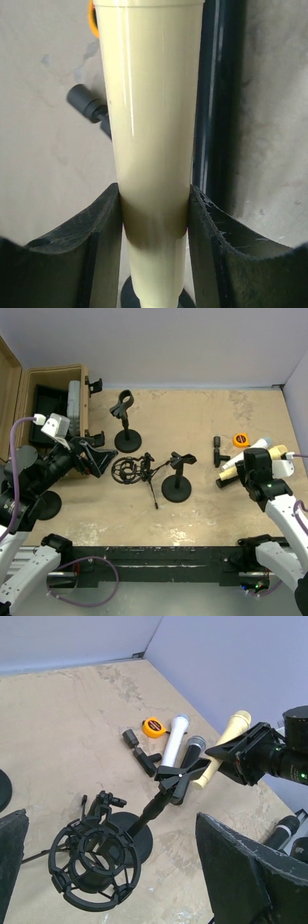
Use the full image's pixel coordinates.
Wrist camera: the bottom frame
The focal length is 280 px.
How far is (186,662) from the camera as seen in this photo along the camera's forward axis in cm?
91.7

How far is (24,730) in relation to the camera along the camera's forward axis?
22.58 inches

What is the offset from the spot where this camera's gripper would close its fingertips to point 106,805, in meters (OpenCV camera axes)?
(-0.035, 0.017, 0.178)

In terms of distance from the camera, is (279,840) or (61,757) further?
(279,840)

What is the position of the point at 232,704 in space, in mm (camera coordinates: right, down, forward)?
(235, -199, 862)

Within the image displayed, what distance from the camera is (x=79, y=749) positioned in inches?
23.99

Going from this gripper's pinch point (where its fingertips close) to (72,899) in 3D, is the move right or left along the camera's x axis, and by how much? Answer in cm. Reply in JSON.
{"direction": "left", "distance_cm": 5.0}

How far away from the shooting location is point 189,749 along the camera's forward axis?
0.728 meters

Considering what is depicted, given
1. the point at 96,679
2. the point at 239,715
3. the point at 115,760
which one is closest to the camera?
the point at 239,715

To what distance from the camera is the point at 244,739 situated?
51.4cm

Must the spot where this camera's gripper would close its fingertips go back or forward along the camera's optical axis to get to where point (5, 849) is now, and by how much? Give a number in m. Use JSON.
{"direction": "back", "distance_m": 0.035}

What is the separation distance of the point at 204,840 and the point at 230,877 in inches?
1.28

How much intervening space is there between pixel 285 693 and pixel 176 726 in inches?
11.73

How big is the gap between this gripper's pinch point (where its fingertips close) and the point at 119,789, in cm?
45.1

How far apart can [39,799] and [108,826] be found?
9.84 inches

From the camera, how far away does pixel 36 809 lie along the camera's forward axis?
18.98 inches

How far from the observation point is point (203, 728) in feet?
2.892

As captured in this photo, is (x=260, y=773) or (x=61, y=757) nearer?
(x=260, y=773)

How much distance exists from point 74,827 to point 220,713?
0.720 m

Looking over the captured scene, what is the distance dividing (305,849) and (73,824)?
0.449 m

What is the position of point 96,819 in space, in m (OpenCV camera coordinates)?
(-0.066, 0.055, 0.305)

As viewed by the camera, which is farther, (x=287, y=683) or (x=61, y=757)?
(x=287, y=683)

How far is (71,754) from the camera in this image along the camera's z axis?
592 millimetres

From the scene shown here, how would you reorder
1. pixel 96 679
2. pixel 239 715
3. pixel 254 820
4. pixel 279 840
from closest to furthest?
pixel 239 715
pixel 279 840
pixel 254 820
pixel 96 679

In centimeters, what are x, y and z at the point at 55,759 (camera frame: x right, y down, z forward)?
(-20.8, -2.3, 56.7)

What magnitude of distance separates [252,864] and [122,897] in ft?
0.679

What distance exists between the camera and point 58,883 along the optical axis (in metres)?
0.240
